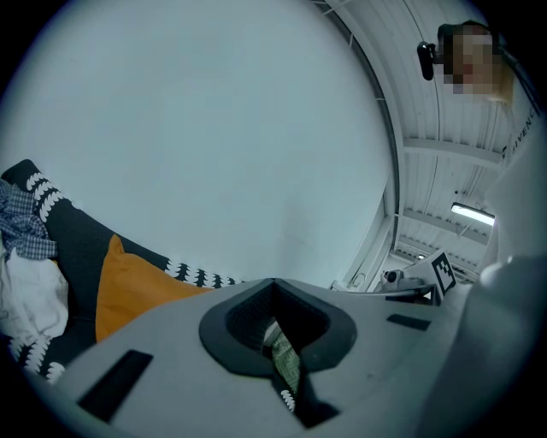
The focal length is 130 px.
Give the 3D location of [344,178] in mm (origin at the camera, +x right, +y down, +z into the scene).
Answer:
(484, -250, 774)

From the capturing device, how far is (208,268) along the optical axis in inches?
17.16

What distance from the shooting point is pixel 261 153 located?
44.8cm

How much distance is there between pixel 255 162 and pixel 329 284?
1.204 metres

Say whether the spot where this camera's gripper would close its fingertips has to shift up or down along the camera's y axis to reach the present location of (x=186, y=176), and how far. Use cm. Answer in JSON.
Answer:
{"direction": "up", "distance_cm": 17.1}

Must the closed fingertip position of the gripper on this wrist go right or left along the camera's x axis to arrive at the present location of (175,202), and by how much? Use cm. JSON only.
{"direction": "left", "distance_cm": 30.0}

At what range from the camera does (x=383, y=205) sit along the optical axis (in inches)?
83.48

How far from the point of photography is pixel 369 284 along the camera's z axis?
9.122 feet

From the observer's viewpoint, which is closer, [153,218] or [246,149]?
[153,218]

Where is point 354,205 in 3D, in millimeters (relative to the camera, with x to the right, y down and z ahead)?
(661, -81, 933)

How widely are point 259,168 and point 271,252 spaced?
1.231 ft

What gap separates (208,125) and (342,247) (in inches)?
46.15

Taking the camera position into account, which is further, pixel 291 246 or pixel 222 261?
pixel 291 246

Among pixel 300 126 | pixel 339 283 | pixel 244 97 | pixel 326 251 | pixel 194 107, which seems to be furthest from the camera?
pixel 339 283

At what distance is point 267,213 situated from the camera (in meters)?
0.526

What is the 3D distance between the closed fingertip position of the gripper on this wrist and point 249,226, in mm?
396

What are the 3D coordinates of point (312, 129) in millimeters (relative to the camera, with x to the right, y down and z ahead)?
(195, -419, 542)

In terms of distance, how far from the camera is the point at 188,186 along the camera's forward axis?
0.347m

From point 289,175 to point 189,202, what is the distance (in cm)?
39.8

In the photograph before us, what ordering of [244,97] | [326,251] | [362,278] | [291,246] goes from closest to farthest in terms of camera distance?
[244,97] < [291,246] < [326,251] < [362,278]

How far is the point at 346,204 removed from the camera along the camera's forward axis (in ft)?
2.820

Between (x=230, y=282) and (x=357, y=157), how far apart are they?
1.131 meters

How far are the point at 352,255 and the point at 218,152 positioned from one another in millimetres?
1449

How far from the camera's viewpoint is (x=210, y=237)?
42.0 cm

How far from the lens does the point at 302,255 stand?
0.720 meters

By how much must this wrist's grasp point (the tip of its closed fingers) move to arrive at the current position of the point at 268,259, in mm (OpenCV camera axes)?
(-24, 154, 478)

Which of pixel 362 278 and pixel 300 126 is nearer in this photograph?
pixel 300 126
